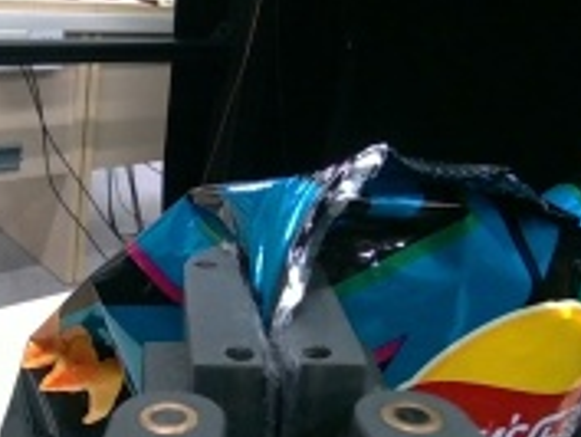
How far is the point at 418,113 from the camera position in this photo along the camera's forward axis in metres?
1.532

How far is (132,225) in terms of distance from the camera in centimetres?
198.8

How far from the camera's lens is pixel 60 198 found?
5.547ft

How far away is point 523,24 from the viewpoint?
1.361 m

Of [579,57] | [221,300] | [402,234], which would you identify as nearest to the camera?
[221,300]

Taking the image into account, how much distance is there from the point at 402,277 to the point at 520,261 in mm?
19

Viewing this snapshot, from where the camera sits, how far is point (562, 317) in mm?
121

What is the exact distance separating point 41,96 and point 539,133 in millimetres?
1032

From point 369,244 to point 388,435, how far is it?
5.2 centimetres

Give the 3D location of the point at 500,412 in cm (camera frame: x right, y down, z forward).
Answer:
(3.5, 3.3, 12.7)

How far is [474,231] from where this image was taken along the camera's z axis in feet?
0.395

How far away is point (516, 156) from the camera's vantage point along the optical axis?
1407mm

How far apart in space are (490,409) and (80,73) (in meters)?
1.636

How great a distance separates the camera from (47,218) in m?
1.826

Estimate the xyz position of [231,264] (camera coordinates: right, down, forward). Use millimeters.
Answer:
(-9, 7, 111)

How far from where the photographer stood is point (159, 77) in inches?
70.50

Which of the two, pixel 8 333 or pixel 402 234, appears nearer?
pixel 402 234

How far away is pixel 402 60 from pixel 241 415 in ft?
4.981

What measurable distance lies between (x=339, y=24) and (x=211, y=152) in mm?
395

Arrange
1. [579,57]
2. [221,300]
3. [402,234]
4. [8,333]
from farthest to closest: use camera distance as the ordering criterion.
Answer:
1. [579,57]
2. [8,333]
3. [402,234]
4. [221,300]

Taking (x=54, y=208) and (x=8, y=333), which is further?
(x=54, y=208)

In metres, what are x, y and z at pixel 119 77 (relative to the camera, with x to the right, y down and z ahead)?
(-0.416, -0.342, 1.708)

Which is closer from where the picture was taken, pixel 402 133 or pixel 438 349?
pixel 438 349
